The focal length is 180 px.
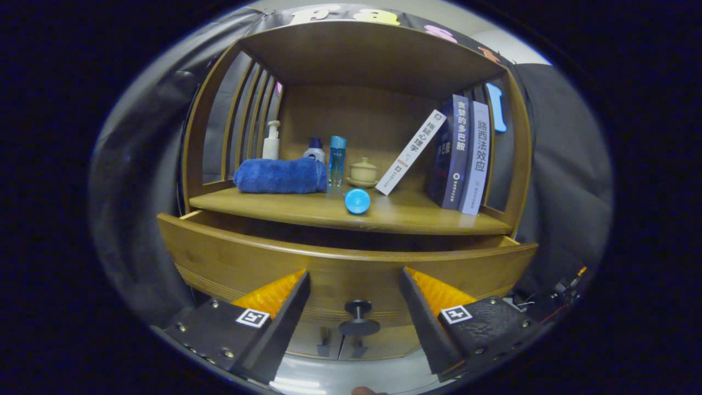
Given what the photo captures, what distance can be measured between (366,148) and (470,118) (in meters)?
0.318

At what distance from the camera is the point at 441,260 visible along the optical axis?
143 millimetres

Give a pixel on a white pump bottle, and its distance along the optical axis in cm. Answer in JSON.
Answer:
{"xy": [271, 141], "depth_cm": 40.0}

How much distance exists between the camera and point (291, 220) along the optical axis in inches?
7.73

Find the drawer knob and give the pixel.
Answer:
[359,318]

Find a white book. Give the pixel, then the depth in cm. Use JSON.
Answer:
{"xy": [410, 152], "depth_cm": 34.6}

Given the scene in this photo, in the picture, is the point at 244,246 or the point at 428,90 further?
the point at 428,90

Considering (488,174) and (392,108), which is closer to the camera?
(488,174)

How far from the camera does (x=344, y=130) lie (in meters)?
0.493

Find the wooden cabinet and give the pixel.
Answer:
(356,55)

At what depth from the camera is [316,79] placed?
0.409 metres

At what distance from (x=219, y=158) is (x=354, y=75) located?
524 millimetres

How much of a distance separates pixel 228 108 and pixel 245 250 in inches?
25.64

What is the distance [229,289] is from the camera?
0.143m

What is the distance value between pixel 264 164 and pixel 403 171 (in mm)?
270

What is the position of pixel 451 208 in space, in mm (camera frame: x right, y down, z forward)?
(184, 7, 309)

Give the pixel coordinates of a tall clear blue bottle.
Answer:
[337, 160]

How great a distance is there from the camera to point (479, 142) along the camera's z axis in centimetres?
24.6

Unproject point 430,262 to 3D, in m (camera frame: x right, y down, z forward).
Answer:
(0.067, 0.059, 0.142)

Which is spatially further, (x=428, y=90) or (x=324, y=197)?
(x=428, y=90)

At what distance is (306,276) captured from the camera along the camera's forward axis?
129 mm

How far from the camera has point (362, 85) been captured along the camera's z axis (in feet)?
1.448

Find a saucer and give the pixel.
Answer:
(363, 185)
